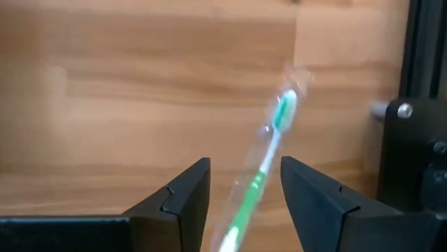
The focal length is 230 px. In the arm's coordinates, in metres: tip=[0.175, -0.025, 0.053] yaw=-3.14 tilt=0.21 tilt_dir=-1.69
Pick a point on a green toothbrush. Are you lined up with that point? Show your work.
Green toothbrush: pixel (269, 157)
Where the gripper would land: (239, 135)
Gap right in the picture ≈ 0.024 m
Gap up in the picture ≈ -0.017 m
Picture right, in the arm's axes = (cos(yaw), sin(yaw)) = (cos(-3.14), sin(-3.14)) = (-1.000, -0.002)
Picture up, in the arm's axes = (-sin(yaw), cos(yaw)) = (0.002, -1.000)
Move = gap right · picture right + gap up · picture up = 0.024 · (-1.000, -0.002) + (-0.017) · (0.002, -1.000) = (-0.024, 0.017) m
New position = tip + move = (0.175, -0.025) + (-0.024, 0.017) = (0.151, -0.008) m
Distance to move = √((-0.024)² + 0.017²) = 0.029 m
Lined up (within 0.02 m)? 0.029 ≥ 0.02, so no
